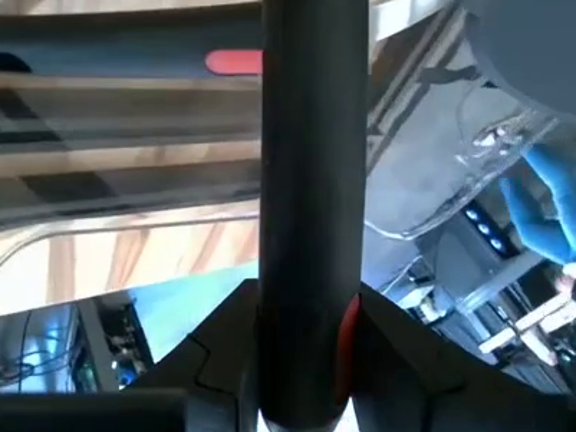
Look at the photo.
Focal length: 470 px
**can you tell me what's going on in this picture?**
a gripper seems to be holding a long dark object upright in the middle, with a striped surface and dark items on the left, and a clear container and part of a gloved hand on the right.

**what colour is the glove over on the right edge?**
the glove is bright blue.

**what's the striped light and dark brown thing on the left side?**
a wooden surface

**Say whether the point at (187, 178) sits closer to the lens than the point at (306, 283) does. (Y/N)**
N.

